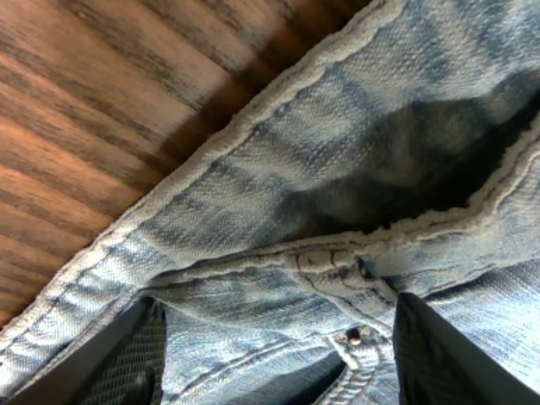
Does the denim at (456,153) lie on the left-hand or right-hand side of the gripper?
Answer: Right.
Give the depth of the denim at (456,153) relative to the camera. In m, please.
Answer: Approximately 0.080 meters.
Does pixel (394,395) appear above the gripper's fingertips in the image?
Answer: No.
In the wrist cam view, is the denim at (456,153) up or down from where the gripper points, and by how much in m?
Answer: 0.037 meters up.
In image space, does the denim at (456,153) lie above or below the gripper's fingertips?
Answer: Above.
